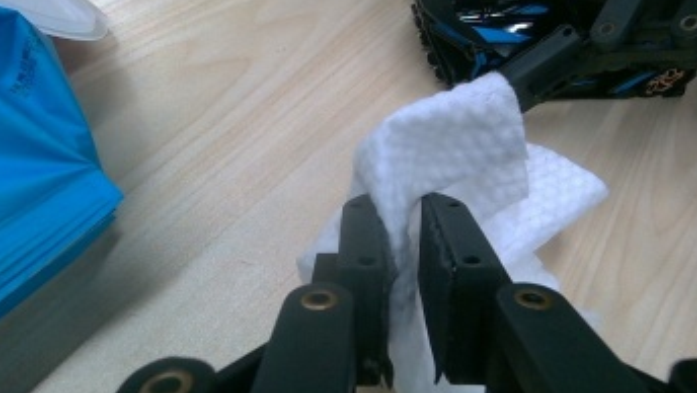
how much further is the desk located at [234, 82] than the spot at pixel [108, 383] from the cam 5.5 centimeters
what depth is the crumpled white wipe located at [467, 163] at 11.2 centimeters
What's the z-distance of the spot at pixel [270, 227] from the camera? 14.4 centimeters
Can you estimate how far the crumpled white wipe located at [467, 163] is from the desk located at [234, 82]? 10.1 centimeters
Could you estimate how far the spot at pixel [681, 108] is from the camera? 21.1 centimeters
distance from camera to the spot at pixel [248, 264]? 13.7 centimeters
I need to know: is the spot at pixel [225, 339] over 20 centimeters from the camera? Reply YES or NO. NO
